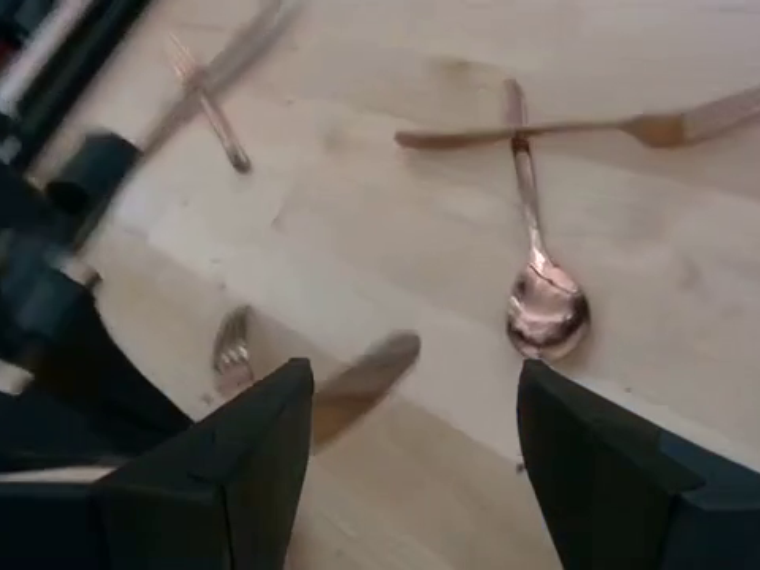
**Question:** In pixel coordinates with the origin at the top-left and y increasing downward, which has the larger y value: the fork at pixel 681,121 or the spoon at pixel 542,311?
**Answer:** The spoon.

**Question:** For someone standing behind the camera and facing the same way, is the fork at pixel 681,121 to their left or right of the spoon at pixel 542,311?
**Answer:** Right.

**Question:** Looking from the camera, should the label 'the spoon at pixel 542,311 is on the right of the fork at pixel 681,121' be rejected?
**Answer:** Yes.

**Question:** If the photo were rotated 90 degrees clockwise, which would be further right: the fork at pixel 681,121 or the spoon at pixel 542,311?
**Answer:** The fork.

